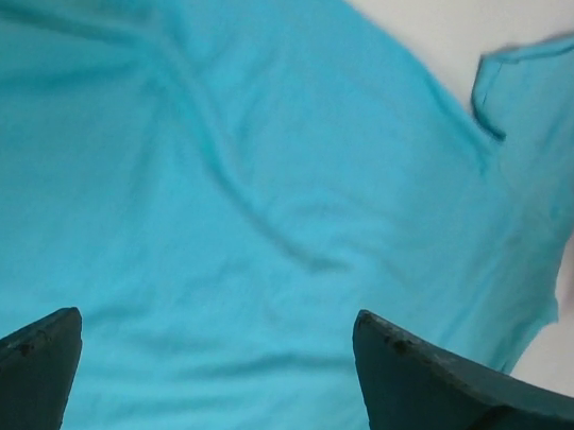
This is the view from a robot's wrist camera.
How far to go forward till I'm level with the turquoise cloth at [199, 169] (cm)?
~12.2 centimetres
